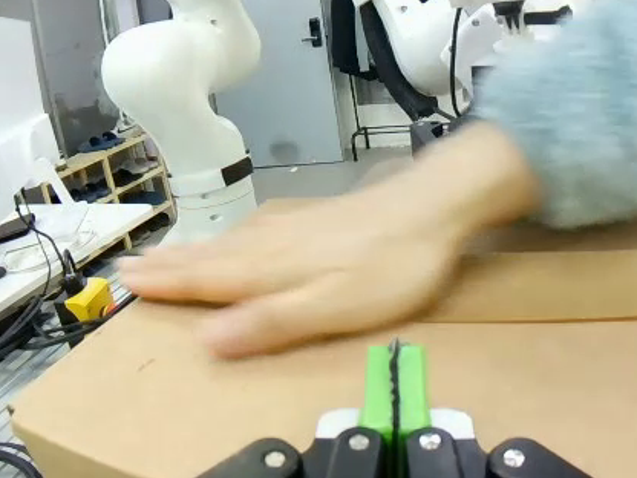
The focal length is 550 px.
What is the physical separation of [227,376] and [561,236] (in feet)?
0.568

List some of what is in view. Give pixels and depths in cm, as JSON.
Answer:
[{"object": "cardboard box", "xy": [610, 412], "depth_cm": 12.9}]

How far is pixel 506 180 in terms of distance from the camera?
8.51 inches

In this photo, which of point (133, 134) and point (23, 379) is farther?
point (133, 134)

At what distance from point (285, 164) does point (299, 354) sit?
13.412 ft

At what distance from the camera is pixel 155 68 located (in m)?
0.583

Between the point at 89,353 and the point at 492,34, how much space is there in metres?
0.339

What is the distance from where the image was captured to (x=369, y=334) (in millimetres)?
204

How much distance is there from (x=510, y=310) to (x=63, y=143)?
3.342m

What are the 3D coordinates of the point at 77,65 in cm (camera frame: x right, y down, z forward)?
(-153.0, -107.0, 309.0)

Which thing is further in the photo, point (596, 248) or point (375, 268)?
point (596, 248)

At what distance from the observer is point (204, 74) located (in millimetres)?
640

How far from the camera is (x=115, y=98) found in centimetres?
60.7

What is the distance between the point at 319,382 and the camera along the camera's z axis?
16.9 centimetres

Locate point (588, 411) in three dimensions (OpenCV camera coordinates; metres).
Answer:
(0.073, 0.048, 0.132)

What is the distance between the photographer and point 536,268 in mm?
226

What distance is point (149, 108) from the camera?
0.610 meters

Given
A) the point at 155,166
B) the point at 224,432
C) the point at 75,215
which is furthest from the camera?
the point at 155,166
